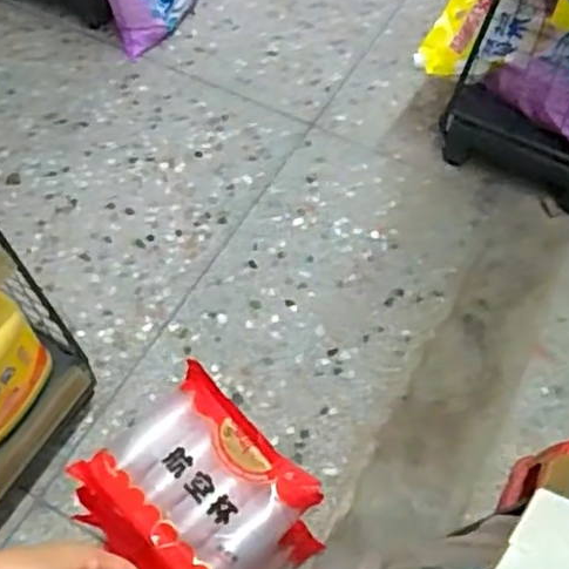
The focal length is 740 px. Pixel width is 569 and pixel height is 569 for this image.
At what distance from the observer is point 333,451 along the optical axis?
141.0cm

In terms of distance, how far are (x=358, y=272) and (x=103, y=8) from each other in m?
1.030

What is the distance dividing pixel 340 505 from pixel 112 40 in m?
1.394

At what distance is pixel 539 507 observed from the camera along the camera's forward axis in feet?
1.583

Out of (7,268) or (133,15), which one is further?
(133,15)

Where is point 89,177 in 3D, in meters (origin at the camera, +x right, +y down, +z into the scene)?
(-0.471, -0.257, 1.758)

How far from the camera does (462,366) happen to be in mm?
1480

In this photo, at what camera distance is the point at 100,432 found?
1.418 metres

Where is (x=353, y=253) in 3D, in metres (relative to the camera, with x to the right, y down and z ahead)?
(0.151, -0.067, 1.647)

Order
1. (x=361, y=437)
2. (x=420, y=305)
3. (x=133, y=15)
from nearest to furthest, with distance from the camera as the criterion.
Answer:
1. (x=361, y=437)
2. (x=420, y=305)
3. (x=133, y=15)

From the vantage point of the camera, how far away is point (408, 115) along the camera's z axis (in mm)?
1866

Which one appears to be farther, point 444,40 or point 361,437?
point 444,40

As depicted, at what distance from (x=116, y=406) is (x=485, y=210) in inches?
35.99

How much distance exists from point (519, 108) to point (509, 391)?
0.594 metres

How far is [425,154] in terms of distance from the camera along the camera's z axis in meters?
1.801

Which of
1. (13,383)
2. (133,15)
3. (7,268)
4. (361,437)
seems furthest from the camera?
(133,15)

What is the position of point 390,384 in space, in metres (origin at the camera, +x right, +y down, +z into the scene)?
(0.208, 0.199, 1.479)

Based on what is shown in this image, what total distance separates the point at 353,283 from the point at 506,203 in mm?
400

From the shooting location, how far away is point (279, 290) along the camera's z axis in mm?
1593

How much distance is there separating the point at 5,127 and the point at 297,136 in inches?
29.36

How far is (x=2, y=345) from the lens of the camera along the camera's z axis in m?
1.147

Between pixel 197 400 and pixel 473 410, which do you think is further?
pixel 473 410

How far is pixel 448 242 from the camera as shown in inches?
65.12
